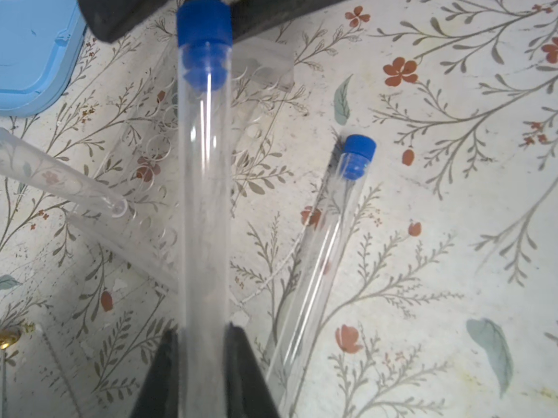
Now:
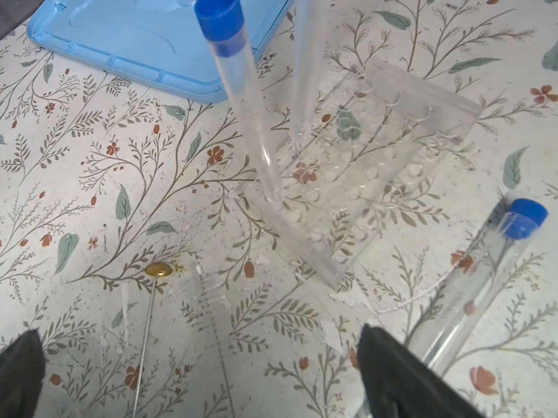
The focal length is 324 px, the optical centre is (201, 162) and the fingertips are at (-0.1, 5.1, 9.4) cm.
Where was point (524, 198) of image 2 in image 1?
[354, 133]
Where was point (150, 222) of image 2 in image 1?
out of view
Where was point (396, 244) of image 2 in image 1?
[248, 219]
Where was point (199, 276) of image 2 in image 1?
[53, 329]
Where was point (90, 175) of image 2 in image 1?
out of view
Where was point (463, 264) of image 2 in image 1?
[313, 220]
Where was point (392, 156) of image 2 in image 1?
[230, 122]
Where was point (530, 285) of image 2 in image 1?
[374, 222]
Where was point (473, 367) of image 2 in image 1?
[337, 328]
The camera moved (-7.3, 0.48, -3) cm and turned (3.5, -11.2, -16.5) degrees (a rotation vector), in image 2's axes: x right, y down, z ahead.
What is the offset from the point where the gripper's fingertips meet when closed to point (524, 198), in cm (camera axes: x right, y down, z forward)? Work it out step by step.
Match in image 1: (354, 133)
Lens distortion: small
Without the rotation = (354, 133) rotated by (-3.5, 11.2, 16.5) degrees = (439, 210)
Disparity in x = 439 - 524 = -85 px
Pixels from centre = 439 - 201 = 238 px
Depth = (focal length * move right - pixels from centre * move ahead) / disparity = (324 * (-7.3) - 238 * (-3)) / (-85) = (-2365.2 - (-714)) / (-85) = -1651.2 / (-85) = 19.4 cm
Right of the camera: about 19.4 cm
Down from the camera: about 2.0 cm
Offset = (right, down, depth) - fingertips = (19.4, 2.0, 19.4) - (-0.1, 5.1, 9.4) = (19.5, -3.1, 10.0) cm
Would closing now pinch that exact spot? no
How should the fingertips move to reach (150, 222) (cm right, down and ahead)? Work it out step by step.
Match in image 1: out of view, so can't triangulate
Depth: about 26.6 cm
Right of the camera: about -4.2 cm
Down from the camera: about 4.6 cm
Offset = (right, down, depth) - fingertips = (-4.2, 4.6, 26.6) - (-0.1, 5.1, 9.4) = (-4.1, -0.5, 17.2) cm
Would closing now pinch that exact spot? no
